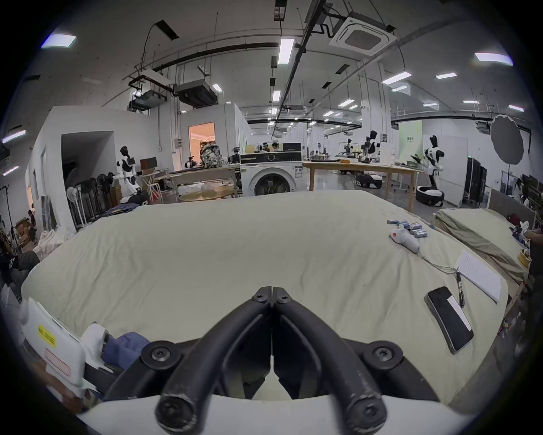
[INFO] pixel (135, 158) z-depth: 3854 mm
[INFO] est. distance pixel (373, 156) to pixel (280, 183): 3488 mm
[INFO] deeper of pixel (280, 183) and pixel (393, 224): pixel (280, 183)
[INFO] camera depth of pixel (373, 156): 3495 mm
